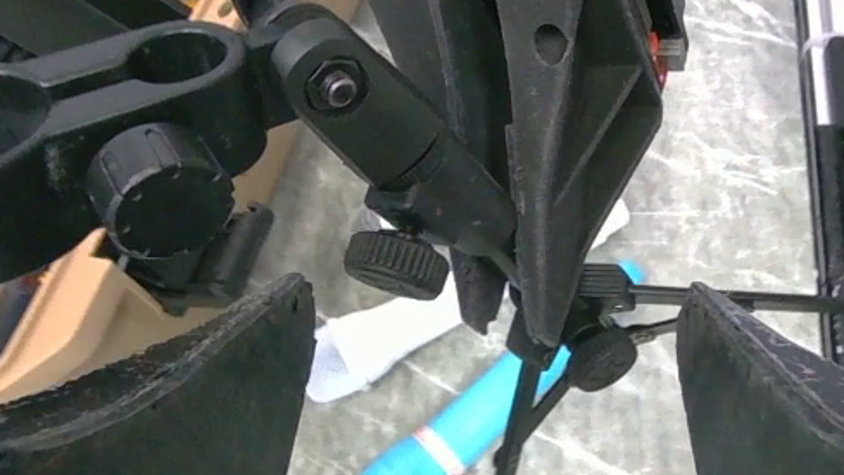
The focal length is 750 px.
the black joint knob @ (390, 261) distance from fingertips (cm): 2.3
